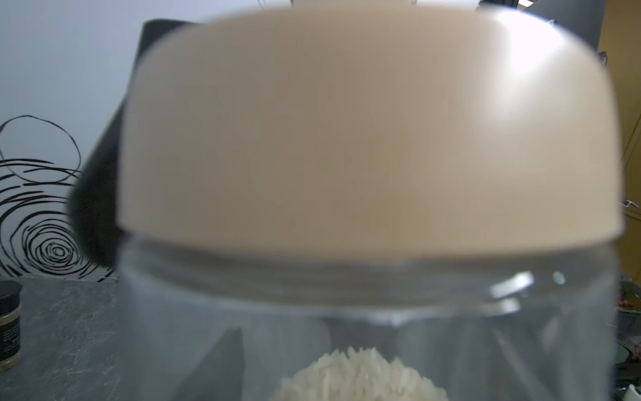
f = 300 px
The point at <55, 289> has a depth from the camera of 60.5 cm.
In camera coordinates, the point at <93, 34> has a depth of 55.0 cm.
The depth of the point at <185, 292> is 7.7 cm.
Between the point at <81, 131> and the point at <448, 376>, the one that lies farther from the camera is the point at <81, 131>.
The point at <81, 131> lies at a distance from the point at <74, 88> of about 7.1 cm.
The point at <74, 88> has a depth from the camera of 57.6 cm.
